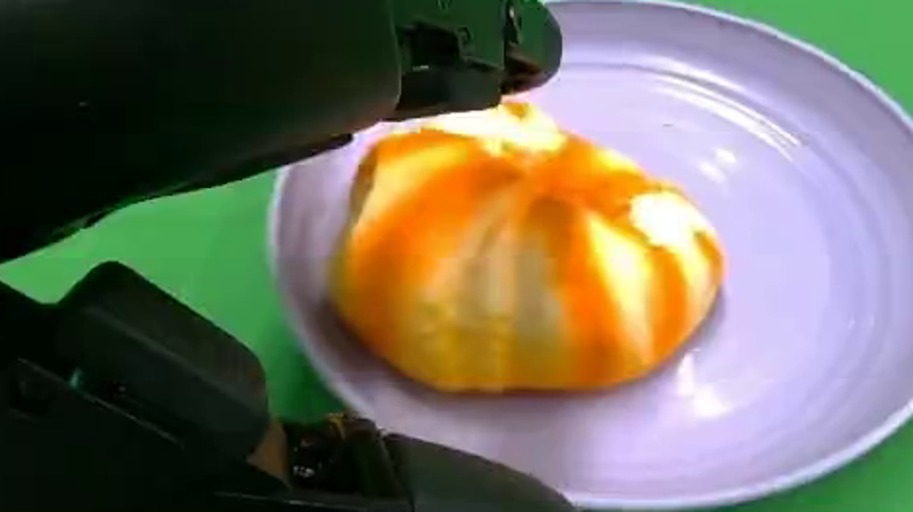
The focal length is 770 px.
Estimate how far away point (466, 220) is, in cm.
20.0
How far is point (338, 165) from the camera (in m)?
0.25
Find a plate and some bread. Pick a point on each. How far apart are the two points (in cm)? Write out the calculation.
Plate: at (832, 342), depth ≈ 21.3 cm
Bread: at (522, 262), depth ≈ 19.3 cm
Offset across the image ≈ 9.2 cm
Depth offset = 21.3 − 19.3 = 2.0 cm
Straight-line distance = √(offset across the image² + depth offset²) = √(9.2² + 2.0²) = 9.4 cm
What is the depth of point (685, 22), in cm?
28.1
